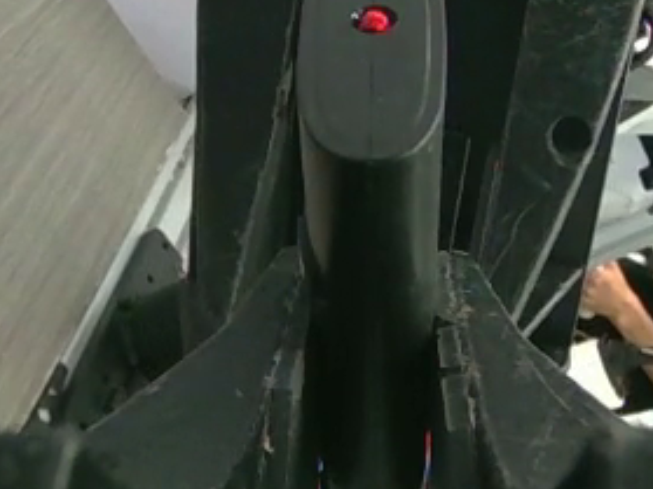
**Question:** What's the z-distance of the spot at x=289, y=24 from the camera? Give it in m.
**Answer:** 0.195

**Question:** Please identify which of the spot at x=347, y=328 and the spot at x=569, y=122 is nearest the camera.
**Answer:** spot at x=347, y=328

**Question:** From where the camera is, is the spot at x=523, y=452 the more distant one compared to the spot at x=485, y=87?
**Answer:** No.

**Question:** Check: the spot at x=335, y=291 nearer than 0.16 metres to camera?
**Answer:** Yes.

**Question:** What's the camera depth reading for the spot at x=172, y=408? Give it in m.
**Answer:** 0.087

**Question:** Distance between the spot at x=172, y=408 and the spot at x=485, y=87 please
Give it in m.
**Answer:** 0.123

